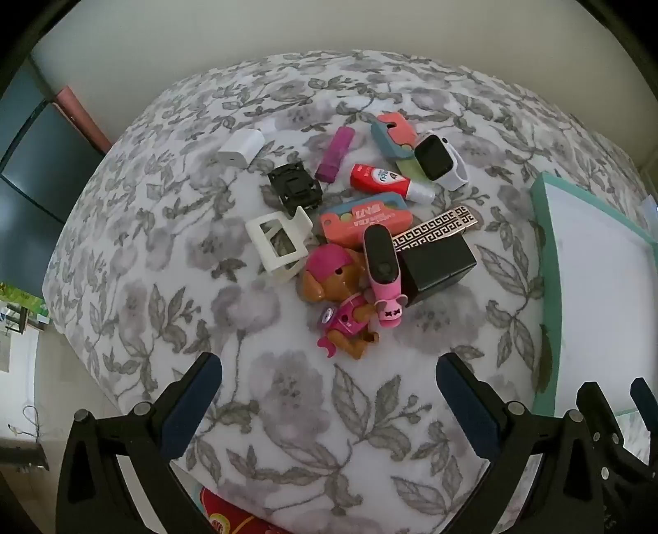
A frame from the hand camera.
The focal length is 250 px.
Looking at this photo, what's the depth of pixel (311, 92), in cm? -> Estimated at 29.3 cm.
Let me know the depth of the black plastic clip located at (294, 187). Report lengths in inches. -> About 7.8 in.
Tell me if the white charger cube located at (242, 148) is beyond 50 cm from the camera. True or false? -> False
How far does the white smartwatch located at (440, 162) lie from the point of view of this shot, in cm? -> Estimated at 17.9 cm.
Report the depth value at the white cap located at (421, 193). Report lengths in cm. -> 19.4 cm, roughly.
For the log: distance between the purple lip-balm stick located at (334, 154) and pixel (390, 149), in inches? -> That's roughly 2.2 in.
